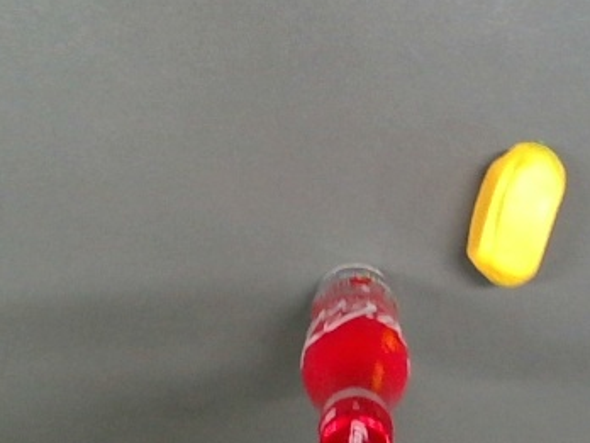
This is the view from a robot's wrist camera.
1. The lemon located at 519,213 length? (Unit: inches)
Roughly 3.3 in
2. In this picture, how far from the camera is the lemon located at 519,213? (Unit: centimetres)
Roughly 36.5 cm
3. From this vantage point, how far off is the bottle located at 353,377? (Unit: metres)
Roughly 0.268 m
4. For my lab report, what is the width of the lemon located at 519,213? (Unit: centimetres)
Roughly 4.9 cm
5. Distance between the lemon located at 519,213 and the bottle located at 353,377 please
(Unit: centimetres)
Roughly 15.5 cm
